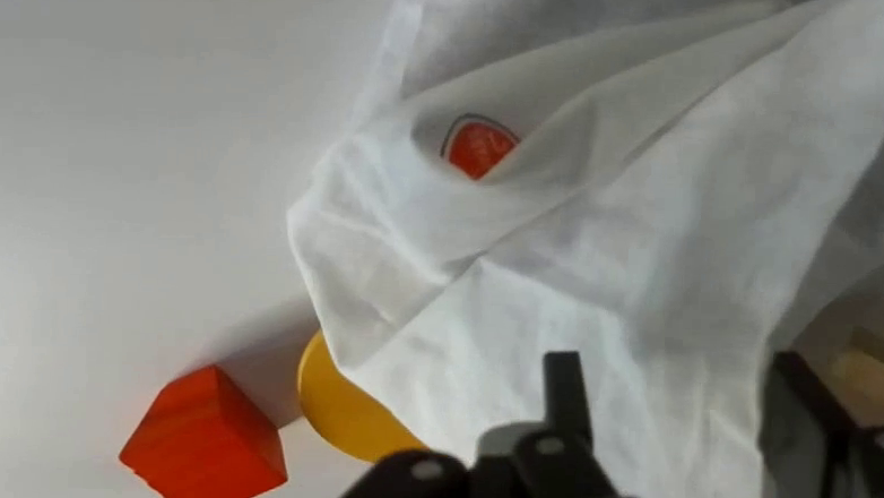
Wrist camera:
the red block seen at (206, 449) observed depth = 0.28 m
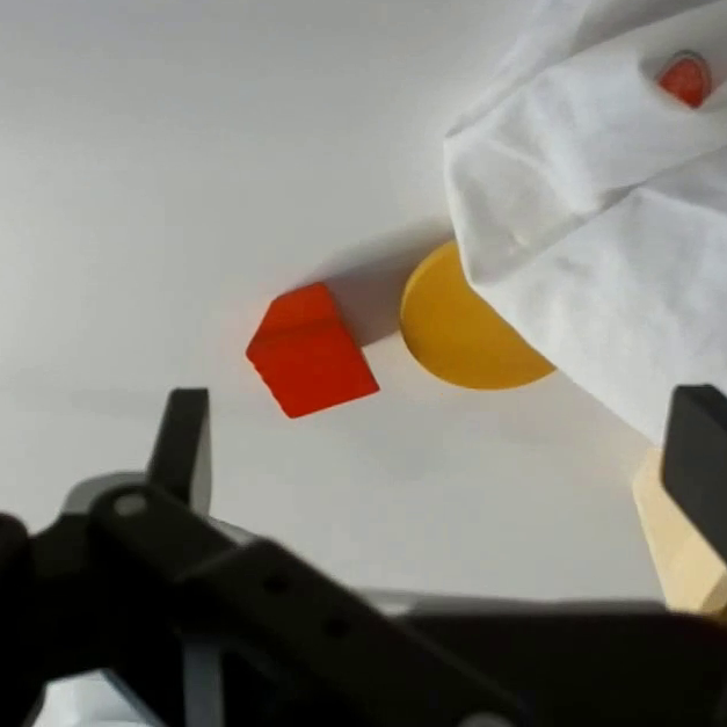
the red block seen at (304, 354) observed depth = 0.33 m
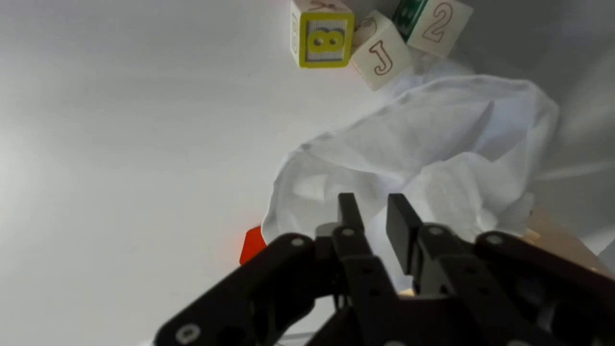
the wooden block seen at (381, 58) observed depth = 0.21 m
